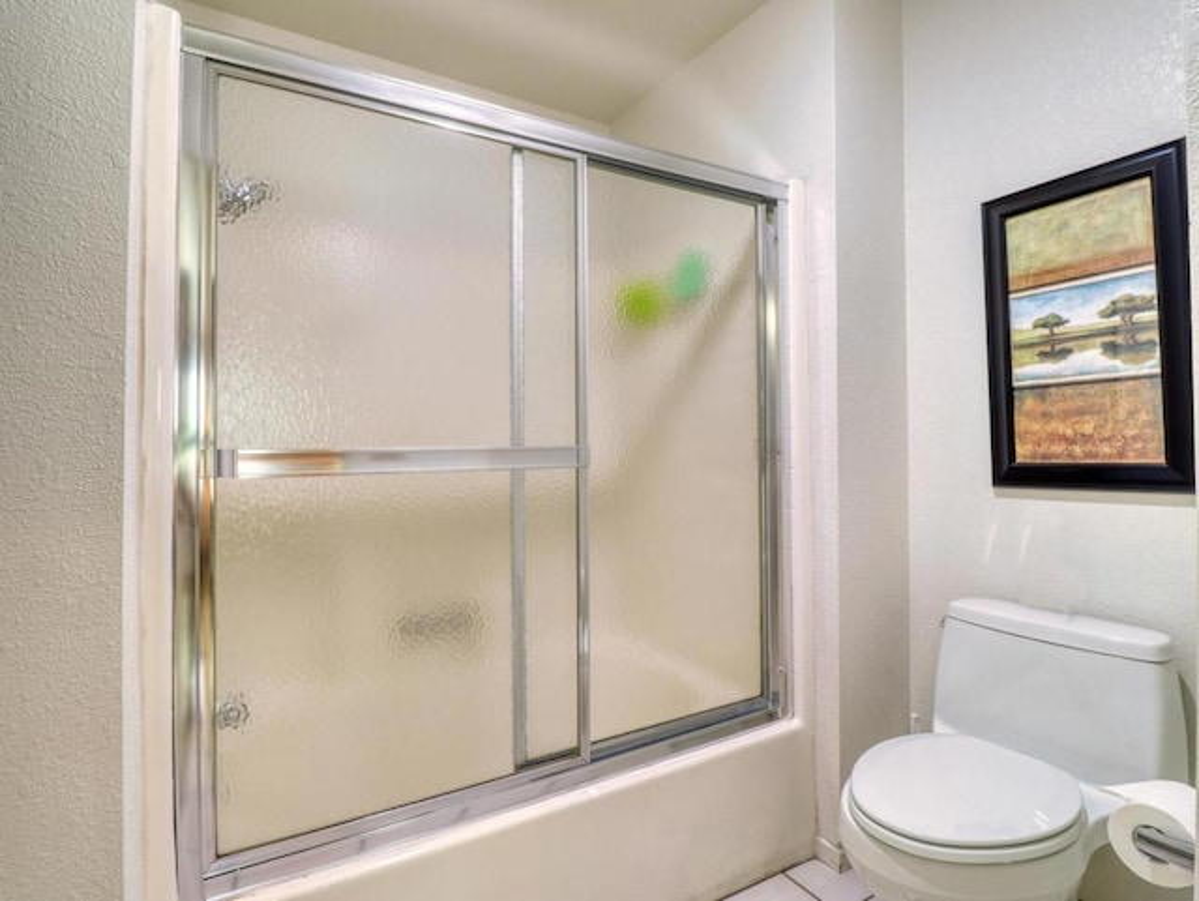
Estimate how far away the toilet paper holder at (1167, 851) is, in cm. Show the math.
Edge pixels: (1131, 836), (1194, 857)
Real span ≈ 10.3 cm
Span in the image = √((1194 − 1131)² + (857 − 836)²) = 66 px
Focal length ≈ 620 px
Distance from the camera = focal length × real span ÷ span in the image = 620 × 10.3 ÷ 66 = 96.8 cm
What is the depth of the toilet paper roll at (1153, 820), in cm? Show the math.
Edge pixels: (1154, 780), (1154, 886)
Real span ≈ 16.8 cm
Span in the image = 886 − 780 = 106 px
Distance from the camera = focal length × real span ÷ span in the image = 620 × 16.8 ÷ 106 = 98.3 cm
